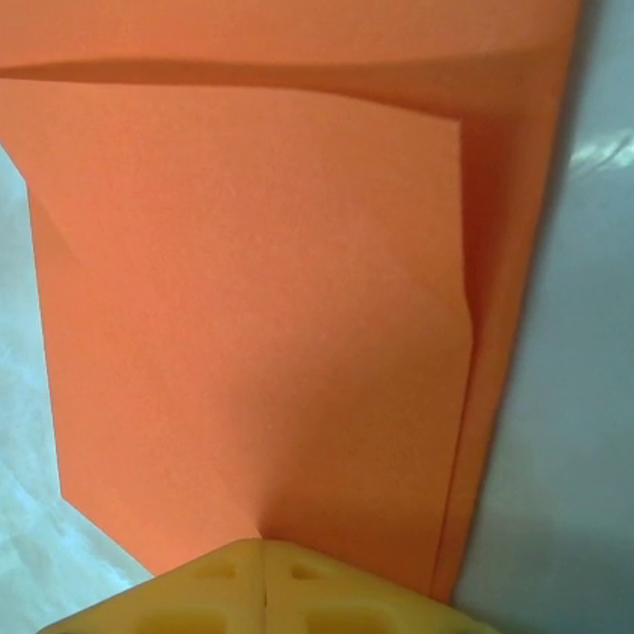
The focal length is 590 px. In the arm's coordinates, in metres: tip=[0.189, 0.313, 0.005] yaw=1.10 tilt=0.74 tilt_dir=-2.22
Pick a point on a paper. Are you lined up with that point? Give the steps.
Paper: at (253, 312)
Going straight down, the gripper lands at: (271, 570)
Offset right in the image: about 0.001 m
Offset up in the image: about 0.043 m
Image right, in the arm's axes = (cos(yaw), sin(yaw)) = (cos(1.10), sin(1.10)) = (0.454, 0.891)
Image up, in the arm's axes = (-sin(yaw), cos(yaw)) = (-0.891, 0.454)
Move = offset right * image right + offset up * image up = 0.001 * (0.454, 0.891) + 0.043 * (-0.891, 0.454) = (-0.038, 0.020) m
Target = tip + move = (0.189, 0.313) + (-0.038, 0.020) = (0.151, 0.333) m
Distance to move = sqrt((-0.038)^2 + 0.020^2) = 0.043 m
Lined up (within 0.02 m)? 0.043 >= 0.02, so no
